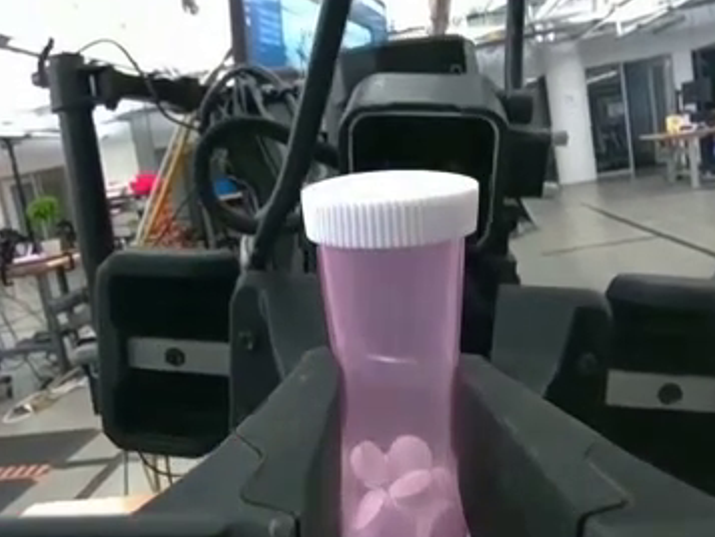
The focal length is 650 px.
Distance from camera: which is greater, pixel 331,427 or pixel 627,291? -> Pixel 627,291.
At what distance from the camera does pixel 95,447 appear? -> 3030 mm.
Range to the pink bottle? -> 98 mm.
